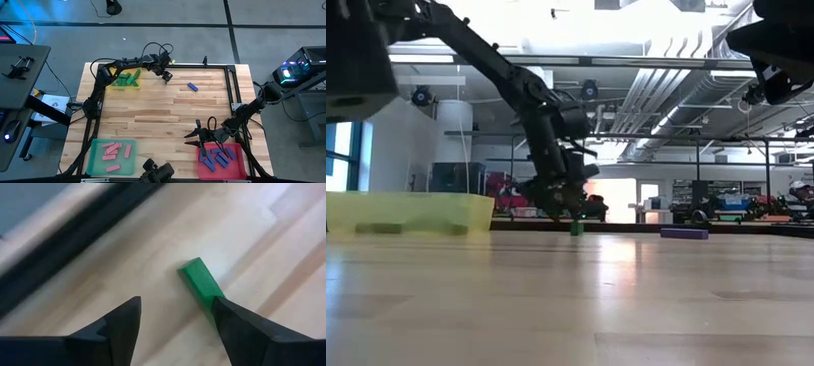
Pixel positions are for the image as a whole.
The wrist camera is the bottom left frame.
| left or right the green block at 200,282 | Right. |
